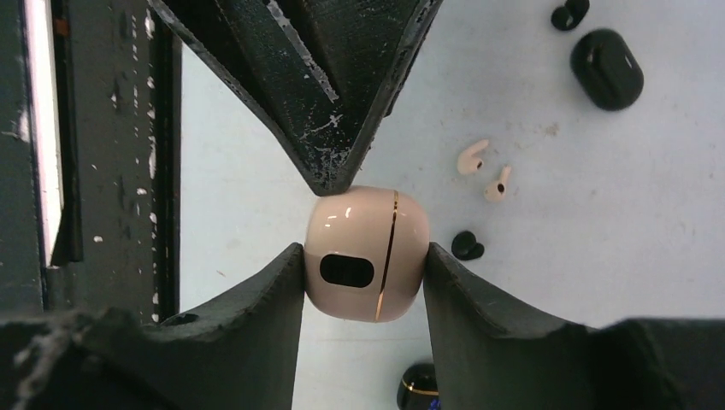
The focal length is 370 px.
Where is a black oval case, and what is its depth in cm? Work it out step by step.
Location: (605, 69)
Opposite edges: (586, 35), (628, 106)
Span in the image = sqrt((628 - 586)^2 + (106 - 35)^2) = 82 px
Physical span ≈ 6.3 cm
Depth = focal length * physical span / span in the image = 370 * 6.3 / 82 = 28.4 cm
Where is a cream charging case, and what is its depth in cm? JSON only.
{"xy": [368, 253], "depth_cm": 12.4}
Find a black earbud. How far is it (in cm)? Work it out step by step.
Location: (468, 246)
Opposite edges: (456, 236), (476, 259)
Span in the image = sqrt((476 - 456)^2 + (259 - 236)^2) = 30 px
Physical span ≈ 2.4 cm
Depth = focal length * physical span / span in the image = 370 * 2.4 / 30 = 29.6 cm
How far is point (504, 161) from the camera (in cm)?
28.3
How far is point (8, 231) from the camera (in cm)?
20.5
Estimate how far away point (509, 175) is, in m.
0.287
